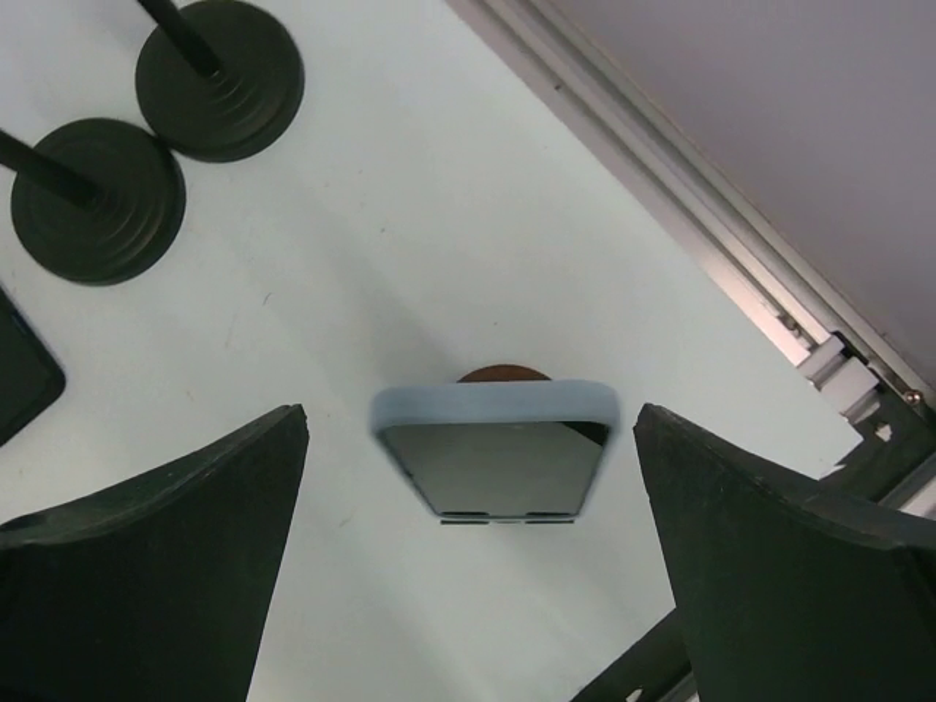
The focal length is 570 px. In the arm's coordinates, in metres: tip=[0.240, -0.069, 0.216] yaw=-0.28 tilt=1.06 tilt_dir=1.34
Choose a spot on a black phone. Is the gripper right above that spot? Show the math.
Black phone: at (31, 373)
Going straight down, the gripper lands at: (474, 422)
Gap right in the picture ≈ -0.297 m
Gap up in the picture ≈ 0.042 m
Picture right, in the arm's axes = (cos(yaw), sin(yaw)) = (cos(-0.28), sin(-0.28)) = (0.961, -0.276)
Picture up, in the arm's axes = (-sin(yaw), cos(yaw)) = (0.276, 0.961)
Move = gap right · picture right + gap up · picture up = -0.297 · (0.961, -0.276) + 0.042 · (0.276, 0.961) = (-0.274, 0.122) m
Target = tip + move = (0.240, -0.069) + (-0.274, 0.122) = (-0.034, 0.053) m
Distance to move = √((-0.274)² + 0.122²) = 0.300 m
Lined up (within 0.02 m)? 0.300 ≥ 0.02, so no
